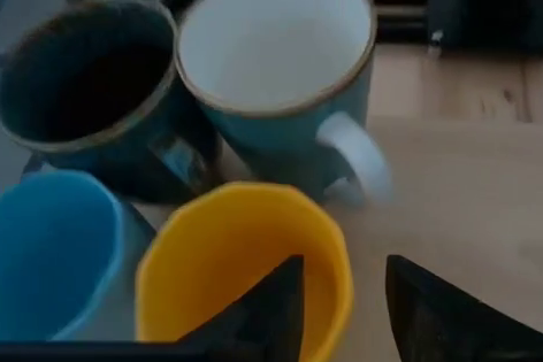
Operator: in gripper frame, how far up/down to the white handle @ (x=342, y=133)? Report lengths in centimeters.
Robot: 3.1 centimeters up
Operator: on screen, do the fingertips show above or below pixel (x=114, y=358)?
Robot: above
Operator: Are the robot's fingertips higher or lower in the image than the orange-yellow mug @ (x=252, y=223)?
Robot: lower
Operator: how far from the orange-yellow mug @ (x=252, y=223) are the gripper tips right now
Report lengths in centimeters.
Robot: 7.9 centimeters
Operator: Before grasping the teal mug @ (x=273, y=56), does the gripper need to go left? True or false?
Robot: true
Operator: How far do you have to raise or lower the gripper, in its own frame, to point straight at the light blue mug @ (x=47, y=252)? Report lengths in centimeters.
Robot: 3.3 centimeters down
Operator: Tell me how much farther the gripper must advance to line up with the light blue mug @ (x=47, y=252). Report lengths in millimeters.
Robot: 81 millimeters
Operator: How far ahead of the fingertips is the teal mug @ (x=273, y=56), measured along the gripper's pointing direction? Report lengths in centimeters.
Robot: 7.6 centimeters
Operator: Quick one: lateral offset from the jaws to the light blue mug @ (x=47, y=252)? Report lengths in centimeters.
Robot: 15.5 centimeters to the left
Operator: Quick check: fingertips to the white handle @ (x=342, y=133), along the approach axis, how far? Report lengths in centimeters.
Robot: 7.0 centimeters
